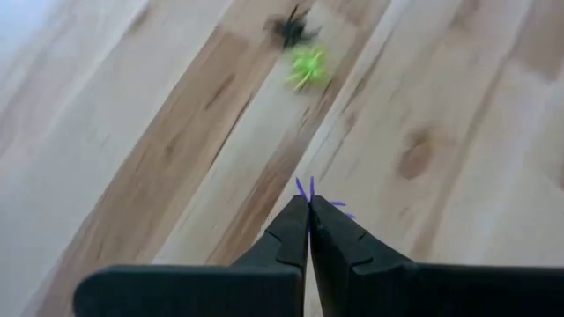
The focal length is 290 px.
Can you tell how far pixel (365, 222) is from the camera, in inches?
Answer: It's roughly 7.0 inches from the lens.
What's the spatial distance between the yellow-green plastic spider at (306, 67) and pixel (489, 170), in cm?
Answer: It comes to 14.1 centimetres.
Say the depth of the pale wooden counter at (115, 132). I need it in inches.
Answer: Around 6.5 inches.
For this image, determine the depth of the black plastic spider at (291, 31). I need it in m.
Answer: Around 0.185 metres.
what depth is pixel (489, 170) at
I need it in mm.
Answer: Pixel (489, 170) sits about 190 millimetres away.
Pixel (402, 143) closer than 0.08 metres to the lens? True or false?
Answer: False
